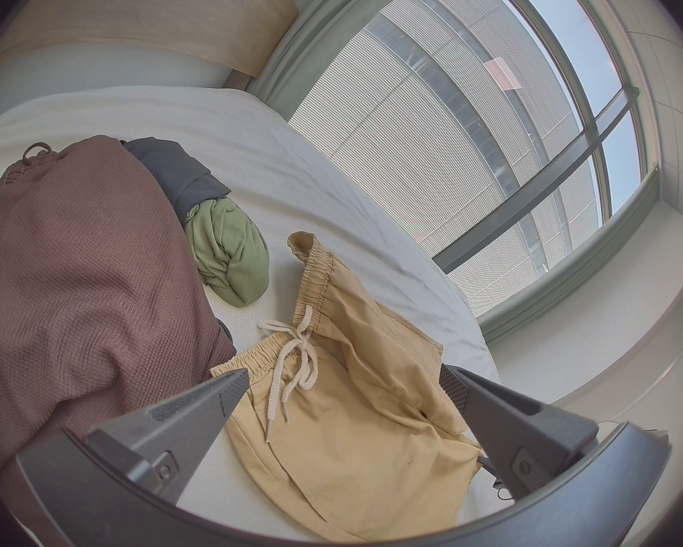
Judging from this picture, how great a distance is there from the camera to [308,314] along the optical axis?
21.4cm

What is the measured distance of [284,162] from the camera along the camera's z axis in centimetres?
51.0

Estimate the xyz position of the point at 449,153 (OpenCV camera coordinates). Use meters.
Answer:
(0.635, -0.699, 1.002)

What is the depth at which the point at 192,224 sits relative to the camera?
17.9cm

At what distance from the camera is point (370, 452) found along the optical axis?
19.7 centimetres

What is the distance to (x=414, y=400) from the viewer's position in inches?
8.37

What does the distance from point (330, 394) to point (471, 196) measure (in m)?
1.43

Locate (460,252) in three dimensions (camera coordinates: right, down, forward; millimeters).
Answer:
(826, -141, 1296)

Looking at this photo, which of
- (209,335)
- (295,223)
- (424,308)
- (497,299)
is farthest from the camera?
(497,299)

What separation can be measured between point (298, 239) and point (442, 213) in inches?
50.17

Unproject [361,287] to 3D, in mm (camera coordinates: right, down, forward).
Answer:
(23, 16, 240)

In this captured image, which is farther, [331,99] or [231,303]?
[331,99]

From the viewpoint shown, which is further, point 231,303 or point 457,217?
point 457,217

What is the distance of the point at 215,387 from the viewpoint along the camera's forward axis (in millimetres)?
67

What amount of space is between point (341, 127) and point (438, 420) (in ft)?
4.08

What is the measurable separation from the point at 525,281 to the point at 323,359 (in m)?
2.00

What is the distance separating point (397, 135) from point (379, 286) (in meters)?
0.97

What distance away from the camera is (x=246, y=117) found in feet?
1.73

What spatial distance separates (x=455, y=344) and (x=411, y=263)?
34.9 centimetres

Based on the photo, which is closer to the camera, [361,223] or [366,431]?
[366,431]

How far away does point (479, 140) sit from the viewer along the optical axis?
927mm

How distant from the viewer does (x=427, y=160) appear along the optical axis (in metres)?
1.05

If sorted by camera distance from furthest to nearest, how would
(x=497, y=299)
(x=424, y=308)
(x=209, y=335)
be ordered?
(x=497, y=299) > (x=424, y=308) > (x=209, y=335)
